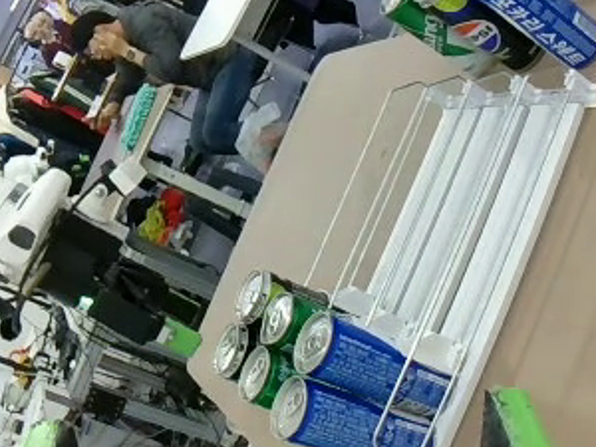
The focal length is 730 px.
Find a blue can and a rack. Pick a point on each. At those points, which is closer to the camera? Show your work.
Blue can: at (336, 352), depth ≈ 54.1 cm
Rack: at (467, 153), depth ≈ 72.3 cm
Depths: 54.1 < 72.3
Closer: blue can
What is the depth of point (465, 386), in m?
0.59
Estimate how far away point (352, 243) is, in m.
0.88
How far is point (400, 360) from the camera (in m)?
0.57
